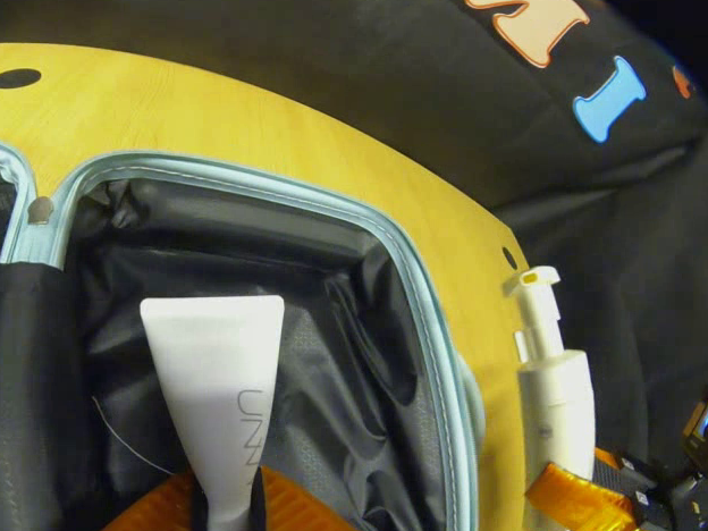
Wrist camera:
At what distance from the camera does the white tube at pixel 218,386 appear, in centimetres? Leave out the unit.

8.9

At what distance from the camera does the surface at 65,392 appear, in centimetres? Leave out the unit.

8.9

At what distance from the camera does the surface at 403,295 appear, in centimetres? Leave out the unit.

24.4

